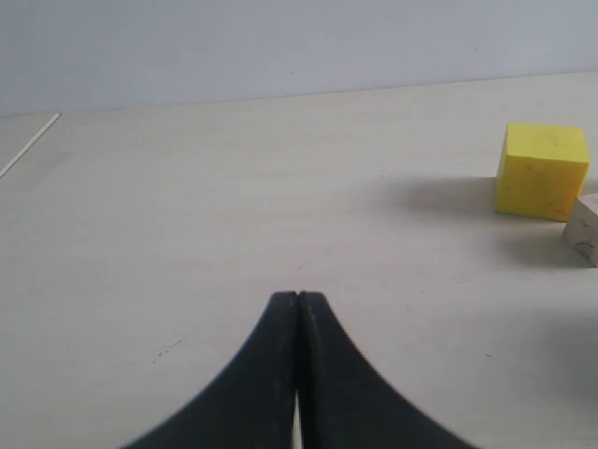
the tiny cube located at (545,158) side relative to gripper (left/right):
Right.
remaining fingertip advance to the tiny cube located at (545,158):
25.6 centimetres.
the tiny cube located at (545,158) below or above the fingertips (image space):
Above.
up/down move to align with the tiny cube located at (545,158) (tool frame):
2.4 centimetres down.
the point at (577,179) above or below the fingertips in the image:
Above.
